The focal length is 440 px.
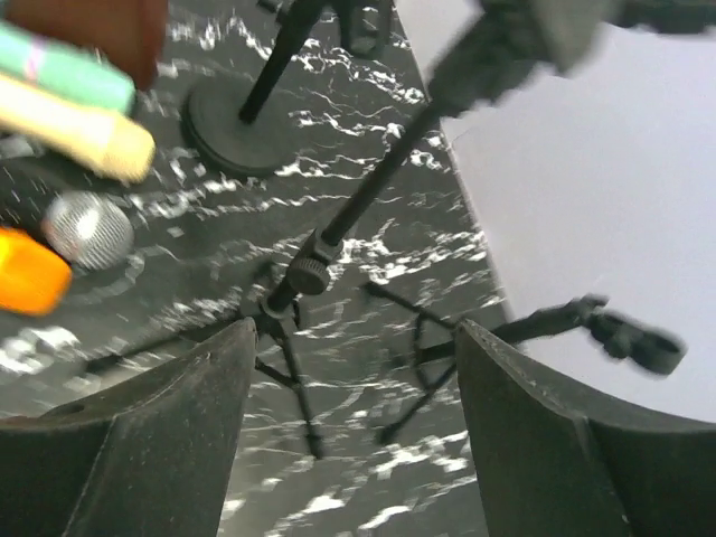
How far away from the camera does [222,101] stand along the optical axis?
1.395 ft

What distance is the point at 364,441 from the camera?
1.360 ft

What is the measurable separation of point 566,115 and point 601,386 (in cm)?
32.9

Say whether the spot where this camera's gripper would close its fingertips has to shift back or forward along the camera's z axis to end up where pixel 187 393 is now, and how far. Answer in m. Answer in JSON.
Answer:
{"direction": "back", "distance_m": 0.057}

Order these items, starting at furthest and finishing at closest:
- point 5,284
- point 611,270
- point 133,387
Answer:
point 611,270 → point 5,284 → point 133,387

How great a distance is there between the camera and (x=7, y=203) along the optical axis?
283mm

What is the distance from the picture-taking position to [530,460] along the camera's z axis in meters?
0.09

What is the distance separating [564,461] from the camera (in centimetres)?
7.2

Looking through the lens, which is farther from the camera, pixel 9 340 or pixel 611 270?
pixel 611 270

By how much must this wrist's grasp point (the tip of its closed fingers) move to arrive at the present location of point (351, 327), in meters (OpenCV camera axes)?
(-0.005, 0.036, 0.300)

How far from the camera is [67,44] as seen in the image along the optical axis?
346mm

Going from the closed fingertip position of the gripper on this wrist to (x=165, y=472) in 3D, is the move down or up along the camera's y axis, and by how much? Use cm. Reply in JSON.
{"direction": "down", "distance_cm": 1.8}

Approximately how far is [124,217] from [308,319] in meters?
0.18

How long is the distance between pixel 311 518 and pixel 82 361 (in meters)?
0.22

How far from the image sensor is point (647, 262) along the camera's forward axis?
0.47 meters

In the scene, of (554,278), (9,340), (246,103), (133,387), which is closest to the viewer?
(133,387)

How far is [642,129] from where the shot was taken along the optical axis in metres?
0.46

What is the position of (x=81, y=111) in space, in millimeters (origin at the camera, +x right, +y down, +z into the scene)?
(-208, -121, 325)

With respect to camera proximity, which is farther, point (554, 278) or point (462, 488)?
point (554, 278)

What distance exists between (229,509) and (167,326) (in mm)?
149

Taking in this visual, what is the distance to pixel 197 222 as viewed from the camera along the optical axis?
39.2cm

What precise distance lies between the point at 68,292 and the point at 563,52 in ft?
1.12

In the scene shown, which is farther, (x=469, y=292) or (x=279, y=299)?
(x=469, y=292)

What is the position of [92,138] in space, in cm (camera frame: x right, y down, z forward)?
(-19.7, -10.0, 32.2)

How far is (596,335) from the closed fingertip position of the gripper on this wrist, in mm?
238

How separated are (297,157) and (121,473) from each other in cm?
44.5

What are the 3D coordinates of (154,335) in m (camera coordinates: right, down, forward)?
(-0.160, 0.049, 0.342)
